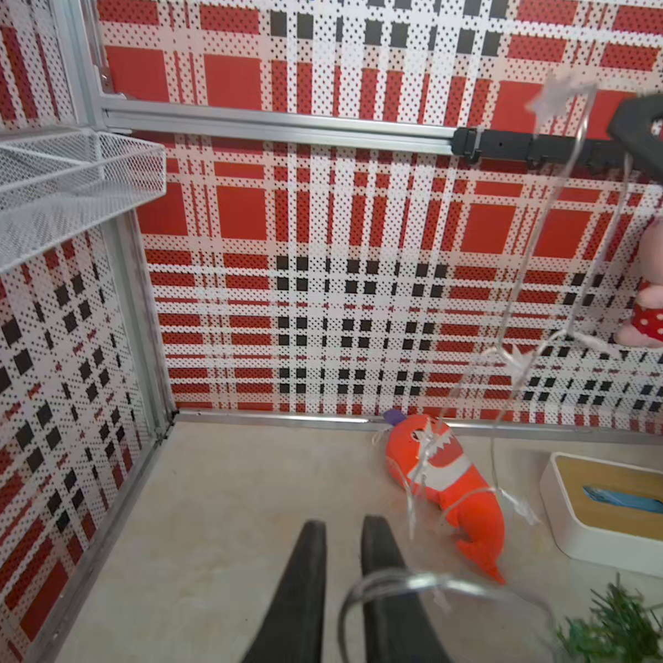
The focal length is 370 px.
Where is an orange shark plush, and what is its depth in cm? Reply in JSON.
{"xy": [448, 475], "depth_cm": 50.4}
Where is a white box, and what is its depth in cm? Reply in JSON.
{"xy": [625, 537], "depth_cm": 46.7}
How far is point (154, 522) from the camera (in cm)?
50.0
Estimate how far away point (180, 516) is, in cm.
51.1
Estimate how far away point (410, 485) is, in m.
0.511
